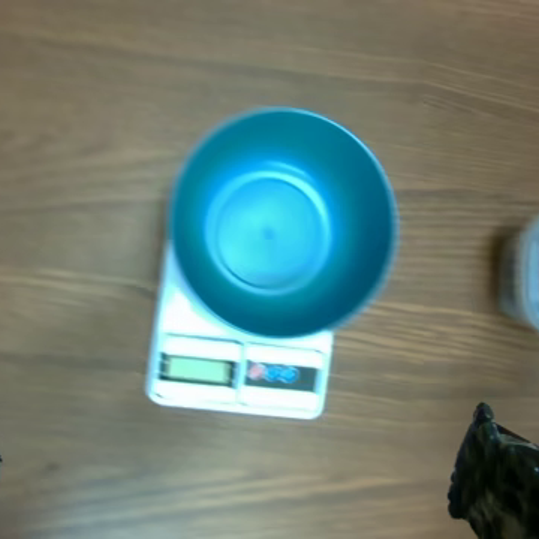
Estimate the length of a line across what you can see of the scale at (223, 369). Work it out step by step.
Physical size ~ 15.6 cm
Edge pixels: (155, 323), (332, 349)
Apparent size = sqrt((332 - 155)**2 + (349 - 323)**2) = 179 px
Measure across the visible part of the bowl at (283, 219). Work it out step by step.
Physical size ~ 16.8 cm
Edge pixels: (282, 108), (282, 337)
Apparent size = 337 - 108 = 229 px
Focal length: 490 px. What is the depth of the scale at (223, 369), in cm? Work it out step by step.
Depth = focal length * physical size / apparent size = 490 * 15.6 / 179 = 42.7 cm
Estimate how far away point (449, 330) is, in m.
0.470
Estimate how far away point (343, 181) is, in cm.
39.2
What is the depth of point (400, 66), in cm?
48.2
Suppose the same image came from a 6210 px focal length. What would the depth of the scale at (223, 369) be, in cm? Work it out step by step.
Depth = focal length * physical size / apparent size = 6210 * 15.6 / 179 = 541.2 cm
